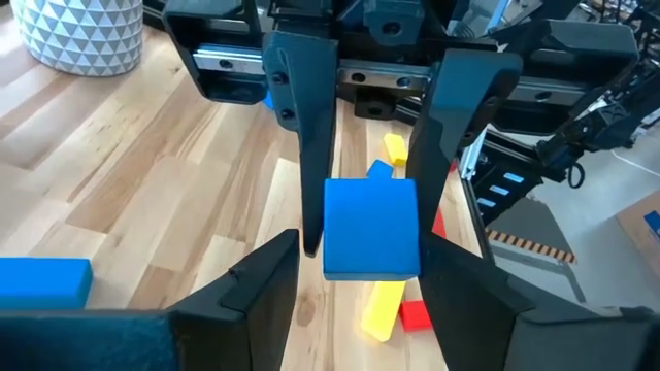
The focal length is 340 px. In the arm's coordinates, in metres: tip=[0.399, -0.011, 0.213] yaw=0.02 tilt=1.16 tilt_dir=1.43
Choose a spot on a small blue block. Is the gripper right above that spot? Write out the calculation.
Small blue block: pixel (384, 169)
Spot straight below the gripper: (363, 246)
Gap right in the image ≈ 0.139 m
Gap up in the image ≈ 0.293 m
Image right, in the arm's axes = (cos(yaw), sin(yaw)) = (cos(0.02), sin(0.02)) = (1.000, 0.020)
Image up, in the arm's axes = (-sin(yaw), cos(yaw)) = (-0.020, 1.000)
Move = gap right · image right + gap up · image up = 0.139 · (1.000, 0.020) + 0.293 · (-0.020, 1.000) = (0.133, 0.296) m
New position = tip + move = (0.399, -0.011) + (0.133, 0.296) = (0.532, 0.285) m
Distance to move = √(0.133² + 0.296²) = 0.325 m
Lined up (within 0.02 m)? 0.325 ≥ 0.02, so no
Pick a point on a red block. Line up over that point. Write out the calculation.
Red block: pixel (416, 319)
Spot straight below the gripper: (363, 246)
Gap right in the image ≈ 0.166 m
Gap up in the image ≈ 0.089 m (measured parallel to the ground, though from here the point appears below the landing spot)
Image right, in the arm's axes = (cos(yaw), sin(yaw)) = (cos(0.02), sin(0.02)) = (1.000, 0.020)
Image up, in the arm's axes = (-sin(yaw), cos(yaw)) = (-0.020, 1.000)
Move = gap right · image right + gap up · image up = 0.166 · (1.000, 0.020) + 0.089 · (-0.020, 1.000) = (0.164, 0.092) m
New position = tip + move = (0.399, -0.011) + (0.164, 0.092) = (0.563, 0.081) m
Distance to move = √(0.164² + 0.092²) = 0.188 m
Already lined up (within 0.02 m)? 0.188 ≥ 0.02, so no
